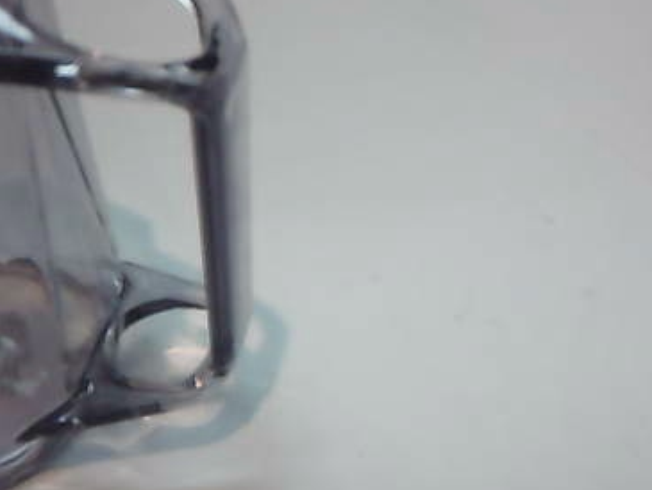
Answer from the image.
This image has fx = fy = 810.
Next, the distance between the surface at column 336, row 104 and the surface at column 549, row 220.
Answer:
7.0 cm
Camera-to-surface at column 97, row 481 range?
Answer:
16.1 cm
Estimate how far from the lens the surface at column 295, row 233 is.
Answer:
20.2 cm
Compared with the surface at column 590, row 160, is the surface at column 617, row 442 closer to the camera? True or false?
Answer:
True
How far off is the surface at column 336, row 104 from whoever took this picture?
Answer:
23.4 cm
